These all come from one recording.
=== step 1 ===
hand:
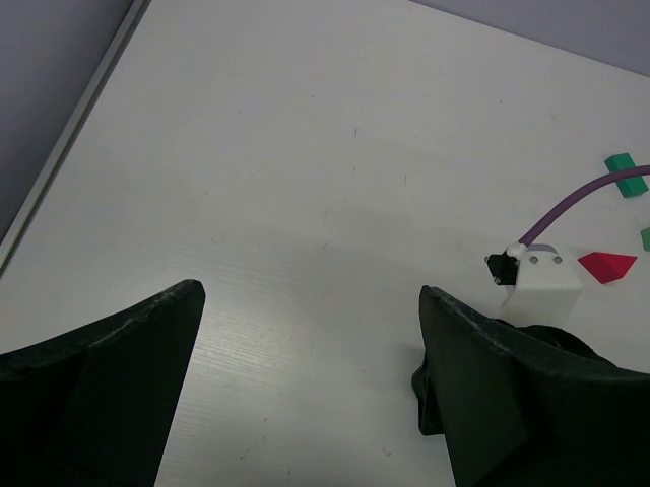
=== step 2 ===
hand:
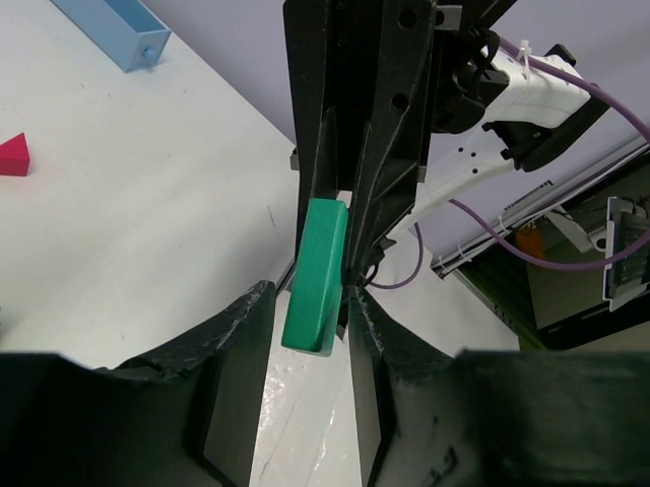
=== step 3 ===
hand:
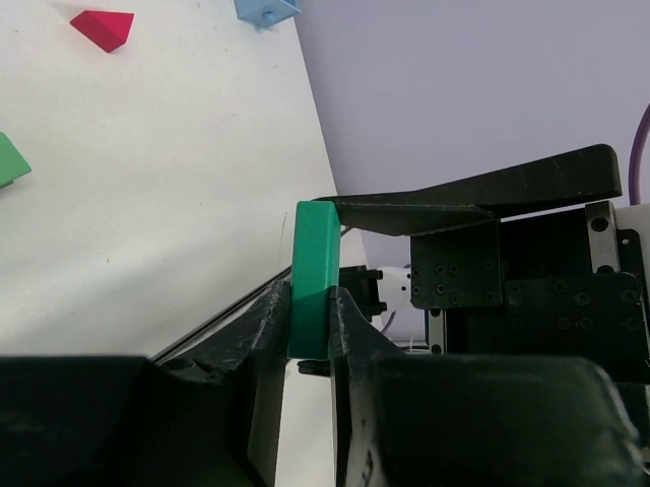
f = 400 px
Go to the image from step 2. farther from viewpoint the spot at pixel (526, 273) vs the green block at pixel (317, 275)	The spot at pixel (526, 273)
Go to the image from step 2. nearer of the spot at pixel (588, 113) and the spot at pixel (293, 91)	The spot at pixel (293, 91)
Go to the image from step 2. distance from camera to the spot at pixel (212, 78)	78.5 cm
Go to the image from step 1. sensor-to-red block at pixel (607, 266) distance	46.1 cm
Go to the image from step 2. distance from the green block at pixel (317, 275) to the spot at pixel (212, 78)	75.2 cm
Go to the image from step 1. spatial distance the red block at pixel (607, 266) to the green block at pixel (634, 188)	14.7 cm
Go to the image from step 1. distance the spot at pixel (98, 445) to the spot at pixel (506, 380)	8.6 cm
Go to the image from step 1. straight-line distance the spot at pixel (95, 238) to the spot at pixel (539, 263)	39.7 cm
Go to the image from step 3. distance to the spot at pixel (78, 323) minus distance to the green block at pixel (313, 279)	20.4 cm
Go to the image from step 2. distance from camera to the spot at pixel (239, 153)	71.3 cm
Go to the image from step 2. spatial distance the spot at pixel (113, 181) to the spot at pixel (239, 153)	24.4 cm
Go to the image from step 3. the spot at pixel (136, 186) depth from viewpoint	42.3 cm
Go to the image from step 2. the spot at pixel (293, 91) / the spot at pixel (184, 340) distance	13.2 cm
